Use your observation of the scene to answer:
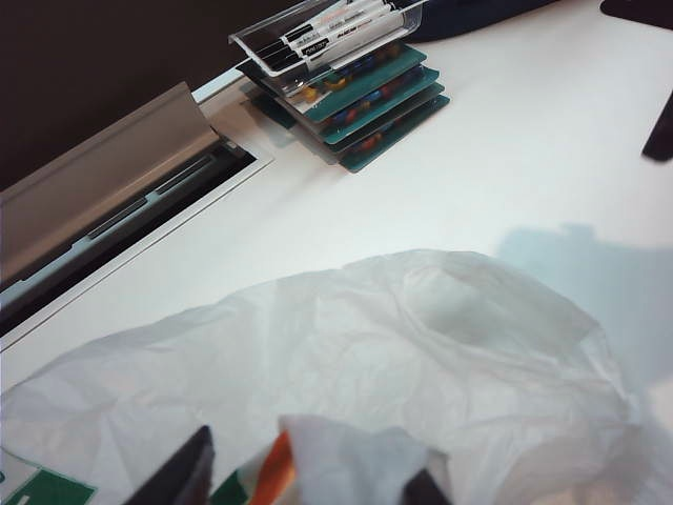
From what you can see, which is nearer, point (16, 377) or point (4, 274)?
point (16, 377)

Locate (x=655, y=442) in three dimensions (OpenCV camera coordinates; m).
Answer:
(0.166, 0.101, 0.256)

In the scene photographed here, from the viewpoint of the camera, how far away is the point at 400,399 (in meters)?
0.280

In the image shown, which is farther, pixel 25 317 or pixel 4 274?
pixel 4 274

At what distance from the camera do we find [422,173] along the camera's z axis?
0.416 m

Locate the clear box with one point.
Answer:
(330, 32)

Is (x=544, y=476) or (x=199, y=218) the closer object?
(x=544, y=476)

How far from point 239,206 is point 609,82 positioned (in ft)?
1.174

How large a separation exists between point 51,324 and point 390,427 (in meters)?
0.296

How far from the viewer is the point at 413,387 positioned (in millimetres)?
281

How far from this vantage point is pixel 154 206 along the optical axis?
18.22 inches

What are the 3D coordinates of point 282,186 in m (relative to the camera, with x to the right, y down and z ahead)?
(-0.059, -0.062, 0.442)

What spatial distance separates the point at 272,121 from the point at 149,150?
5.09 inches

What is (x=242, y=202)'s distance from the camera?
43.9 centimetres

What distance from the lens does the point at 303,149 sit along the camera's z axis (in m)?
0.469

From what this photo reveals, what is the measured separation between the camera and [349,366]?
264mm

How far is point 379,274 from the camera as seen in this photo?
28.6 cm

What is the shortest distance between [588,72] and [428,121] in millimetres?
158
